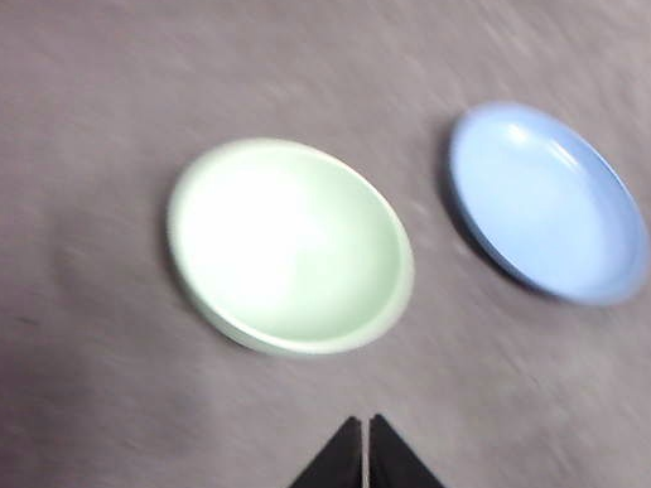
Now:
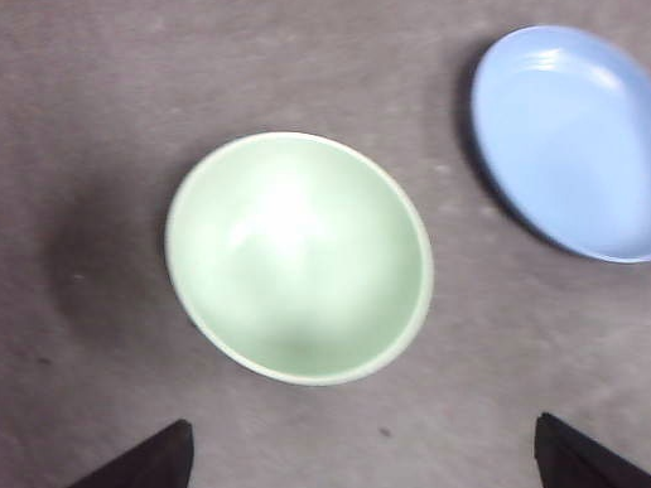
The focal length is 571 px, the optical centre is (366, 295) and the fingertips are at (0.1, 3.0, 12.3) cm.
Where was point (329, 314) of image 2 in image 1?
[313, 307]
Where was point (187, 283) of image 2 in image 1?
[186, 252]
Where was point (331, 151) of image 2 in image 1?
[333, 170]
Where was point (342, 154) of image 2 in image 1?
[343, 173]
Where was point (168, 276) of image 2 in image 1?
[168, 254]
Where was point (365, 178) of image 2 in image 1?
[361, 196]
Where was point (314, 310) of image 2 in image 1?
[299, 302]
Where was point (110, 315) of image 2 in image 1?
[103, 289]
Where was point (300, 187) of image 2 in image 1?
[301, 199]
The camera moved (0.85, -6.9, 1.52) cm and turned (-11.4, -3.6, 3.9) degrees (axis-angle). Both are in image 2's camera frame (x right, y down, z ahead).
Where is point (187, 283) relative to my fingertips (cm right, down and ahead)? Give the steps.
Match in image 1: (186, 252)
Lens distortion: small
Corrected for the turn = (186, 252) rotated by (11.4, 3.6, -3.9) degrees = (213, 148)
Disparity in y = 148 - 283 = -135 px
Pixels from centre = 148 - 295 = -147 px
Depth = (focal length * move down - pixels from centre * move ahead) / disparity = (571 * (-6.9) - (-147) * 1.52) / (-135) = (-3939.9 - (-223.44)) / (-135) = -3716.46 / (-135) = 27.5 cm
Right of the camera = (x - centre x) * depth / focal length = (187 - 366) * 27.5 / 571 = -8.6 cm
Down from the camera = (y - centre y) * depth / focal length = (283 - 295) * 27.5 / 571 = -0.6 cm
From the fingertips = (right, down, depth) - fingertips = (-8.6, -0.6, 27.5) - (0.1, 3.0, 12.3) = (-8.7, -3.6, 15.2) cm
Is that point where the fingertips would close? no
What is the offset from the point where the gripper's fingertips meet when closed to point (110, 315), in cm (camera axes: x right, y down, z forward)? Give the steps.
Match in image 1: (103, 289)
Lens distortion: small
Corrected for the turn = (103, 289) rotated by (11.4, 3.6, -3.9) degrees = (137, 192)
Disparity in y = 192 - 315 = -123 px
Pixels from centre = 192 - 295 = -103 px
Depth = (focal length * move down - pixels from centre * move ahead) / disparity = (571 * (-6.9) - (-103) * 1.52) / (-123) = (-3939.9 - (-156.56)) / (-123) = -3783.34 / (-123) = 30.8 cm
Right of the camera = (x - centre x) * depth / focal length = (110 - 366) * 30.8 / 571 = -13.8 cm
Down from the camera = (y - centre y) * depth / focal length = (315 - 295) * 30.8 / 571 = 1.1 cm
From the fingertips = (right, down, depth) - fingertips = (-13.8, 1.1, 30.8) - (0.1, 3.0, 12.3) = (-13.9, -1.9, 18.5) cm
Is that point where the fingertips would close? no
